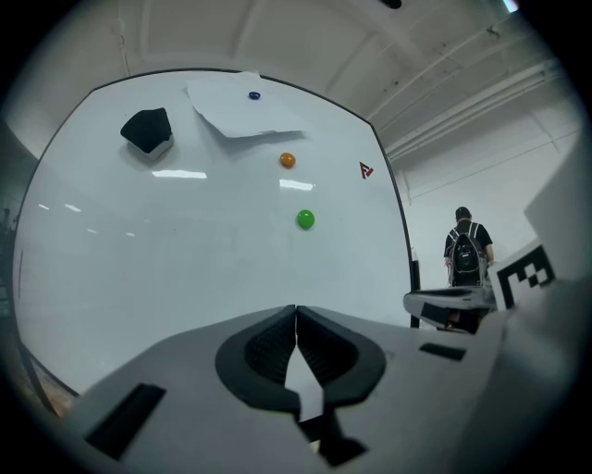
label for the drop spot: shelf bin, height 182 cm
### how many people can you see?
just one

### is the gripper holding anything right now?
no, its fingers are empty.

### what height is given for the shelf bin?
182 cm

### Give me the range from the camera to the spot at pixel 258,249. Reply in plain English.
It's roughly 19.5 centimeters from the lens.

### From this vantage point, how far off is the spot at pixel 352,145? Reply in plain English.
Roughly 35.5 centimeters from the viewpoint.

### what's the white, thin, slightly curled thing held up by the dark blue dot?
paper

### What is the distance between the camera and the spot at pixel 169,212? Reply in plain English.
Close to 15.7 centimeters.

